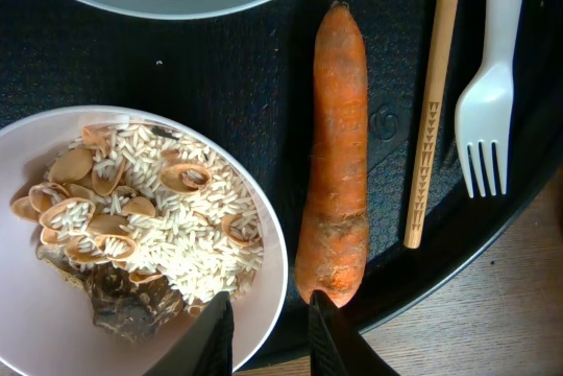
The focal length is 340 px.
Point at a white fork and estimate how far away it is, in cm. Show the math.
Position in the image: (483, 120)
Opposite edges: (460, 95), (512, 100)
Span in the image = sqrt((512 - 460)^2 + (100 - 95)^2) = 52 px
Physical span: about 2.2 cm
Distance = focal length * physical span / span in the image = 340 * 2.2 / 52 = 14.4 cm
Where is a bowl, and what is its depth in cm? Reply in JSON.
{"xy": [24, 312], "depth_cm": 13.6}
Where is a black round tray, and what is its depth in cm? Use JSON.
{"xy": [38, 56], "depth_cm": 13.7}
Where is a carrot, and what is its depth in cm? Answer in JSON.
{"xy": [332, 254], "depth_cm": 14.1}
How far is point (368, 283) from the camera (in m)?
0.18
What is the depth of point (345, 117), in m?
0.13
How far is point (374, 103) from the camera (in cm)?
15.2
